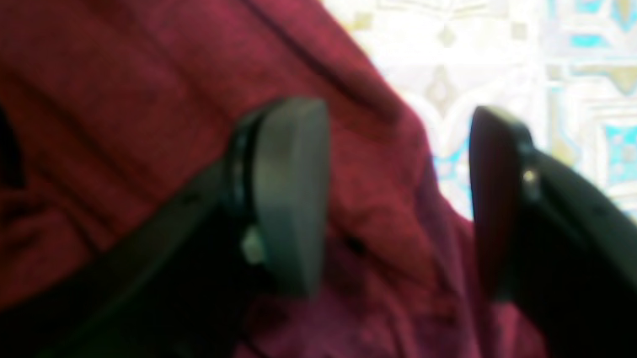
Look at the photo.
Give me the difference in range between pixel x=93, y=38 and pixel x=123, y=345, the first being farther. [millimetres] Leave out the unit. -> 76
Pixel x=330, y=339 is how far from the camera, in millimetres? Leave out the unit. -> 163
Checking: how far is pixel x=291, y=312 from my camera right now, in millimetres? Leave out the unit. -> 162
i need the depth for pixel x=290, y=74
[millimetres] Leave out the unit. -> 147
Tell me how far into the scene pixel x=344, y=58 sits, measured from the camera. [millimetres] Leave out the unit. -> 148
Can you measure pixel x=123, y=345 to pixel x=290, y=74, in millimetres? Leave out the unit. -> 101
